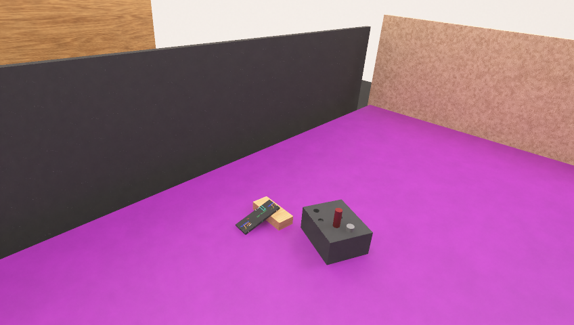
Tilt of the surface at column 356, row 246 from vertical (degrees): 0
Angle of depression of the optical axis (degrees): 28
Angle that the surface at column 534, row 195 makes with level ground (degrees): 0
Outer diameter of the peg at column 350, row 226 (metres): 0.017
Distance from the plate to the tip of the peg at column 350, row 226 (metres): 0.010
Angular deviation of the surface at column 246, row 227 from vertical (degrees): 72
